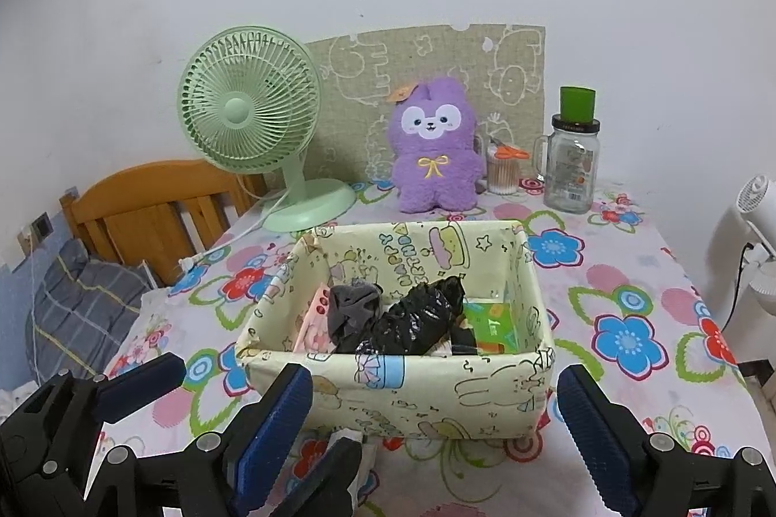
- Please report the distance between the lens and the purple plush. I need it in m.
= 0.493
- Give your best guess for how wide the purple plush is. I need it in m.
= 0.125
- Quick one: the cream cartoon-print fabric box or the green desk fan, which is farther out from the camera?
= green desk fan
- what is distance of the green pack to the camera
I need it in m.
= 0.253
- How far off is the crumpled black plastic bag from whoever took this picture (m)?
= 0.226
